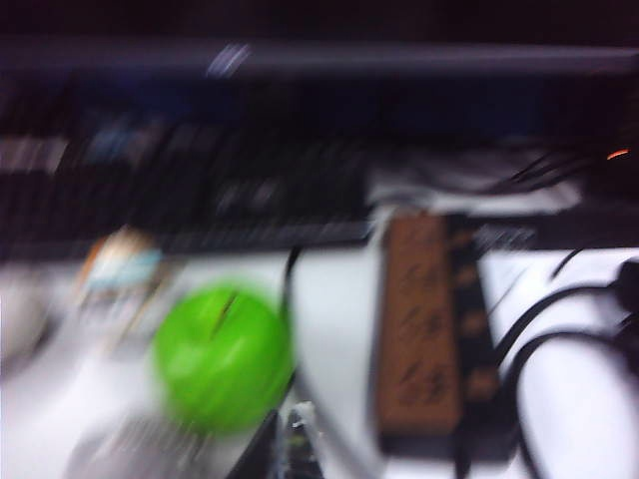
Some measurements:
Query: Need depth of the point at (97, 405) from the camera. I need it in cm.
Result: 28.6 centimeters
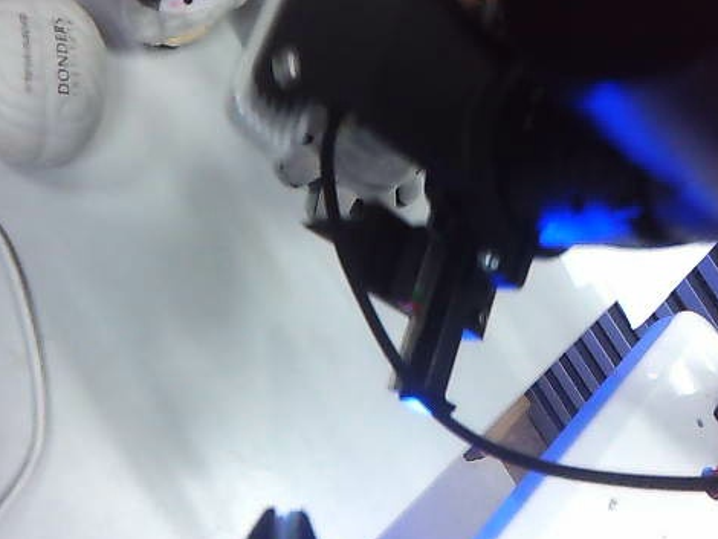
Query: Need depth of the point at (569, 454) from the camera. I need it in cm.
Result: 40.3 centimeters
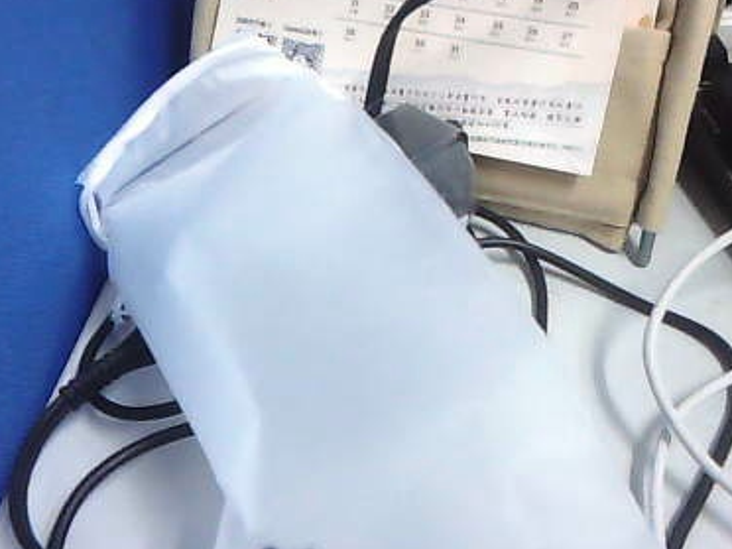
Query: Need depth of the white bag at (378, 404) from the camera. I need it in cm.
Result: 22.0 centimeters
